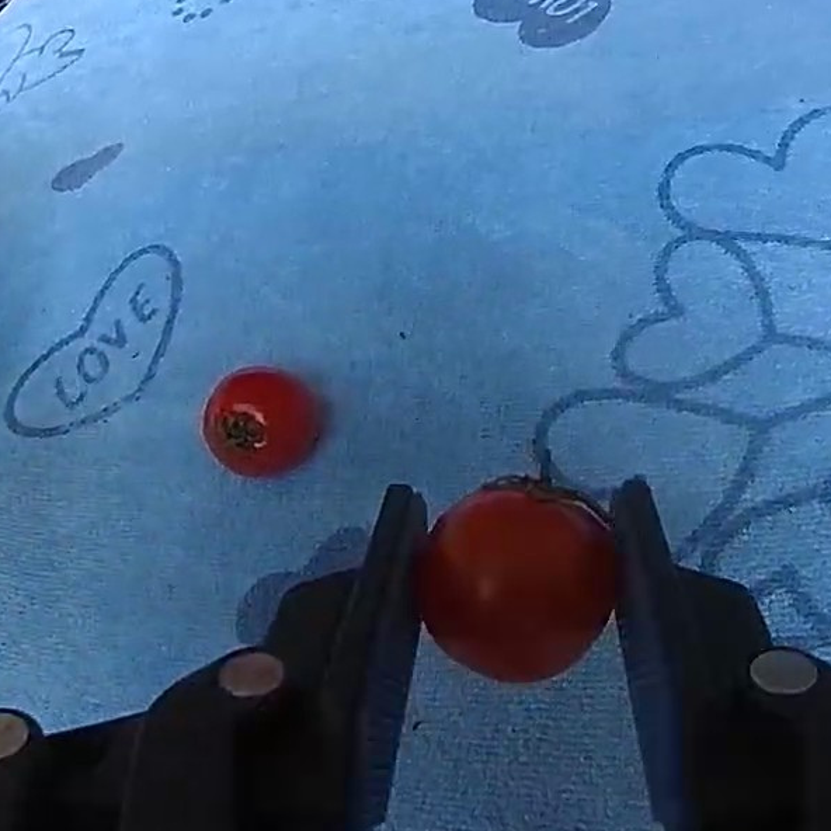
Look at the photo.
A gripper closing on the red tomato at (x=521, y=569) needs an opening of about 27 mm.
The distance between the camera and the red tomato at (x=521, y=569) comes out to 108 mm.
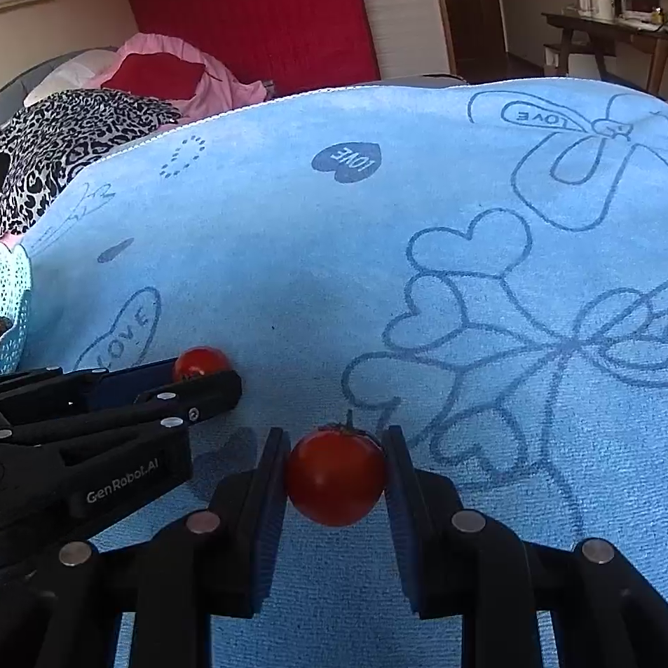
The distance between the camera and the blue cloth at (x=528, y=274) comes out to 212 mm.
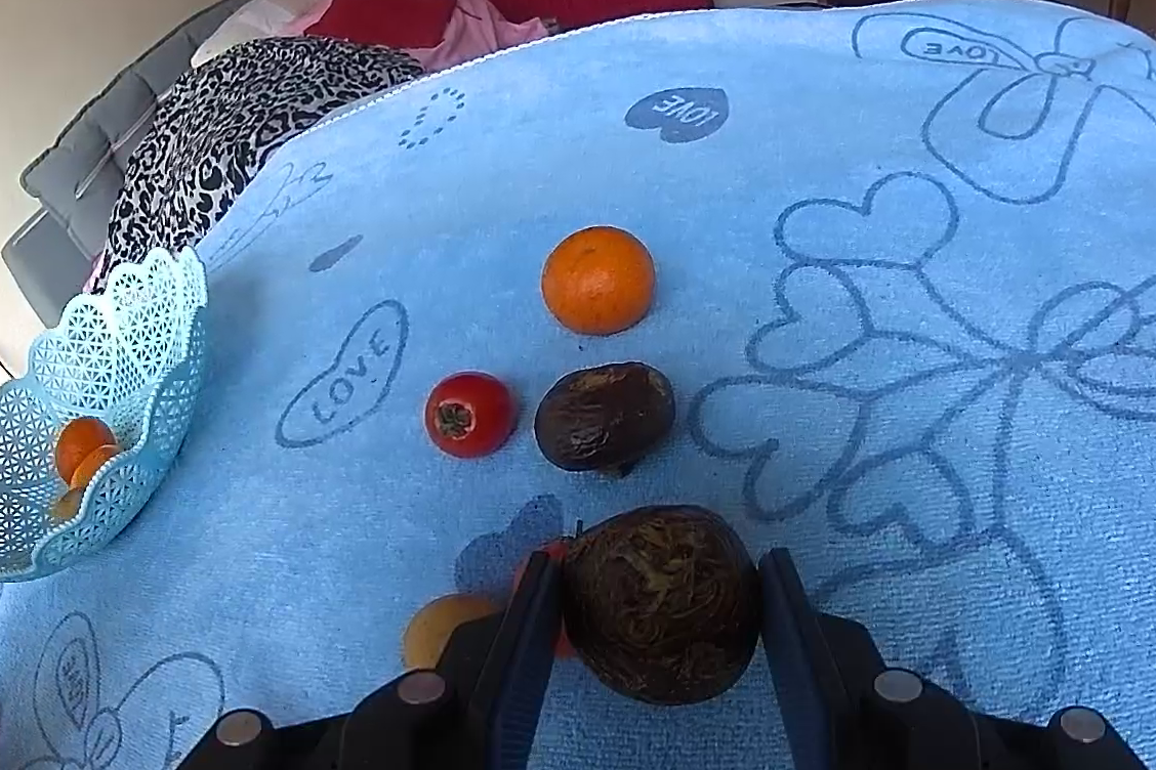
The distance between the camera and the orange at (x=600, y=273) comes out to 209 mm.
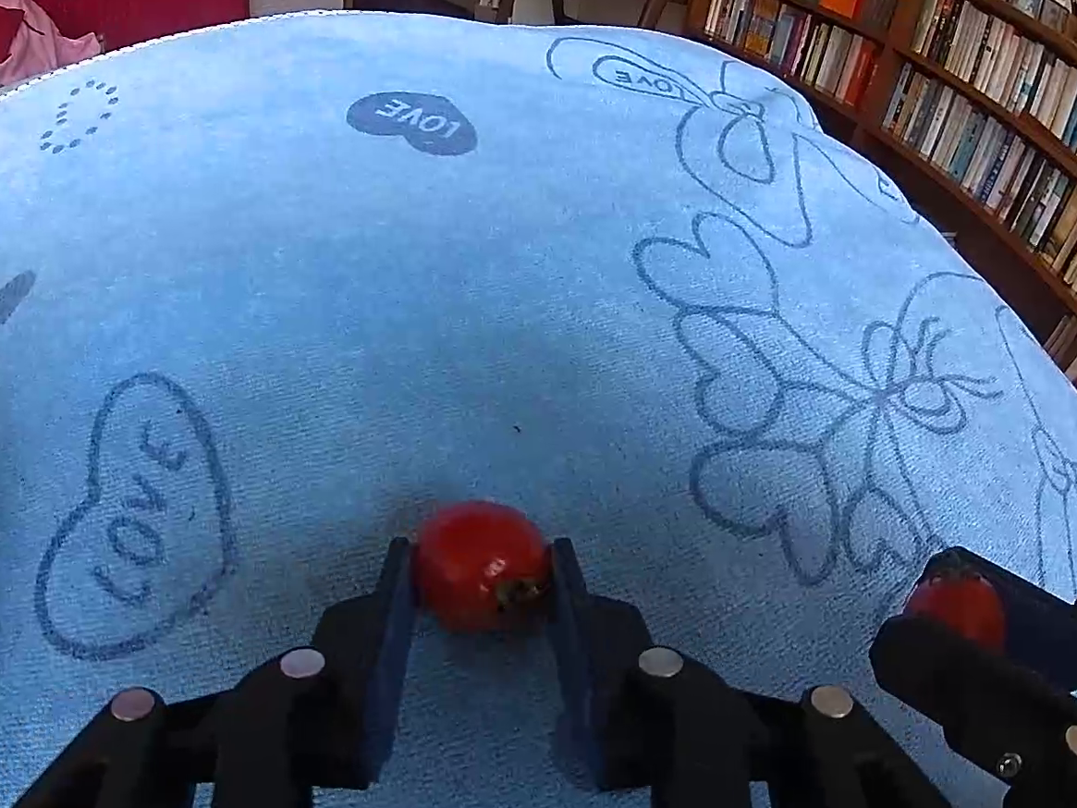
The distance between the camera and the red tomato at (x=480, y=558) comes out to 110 mm.
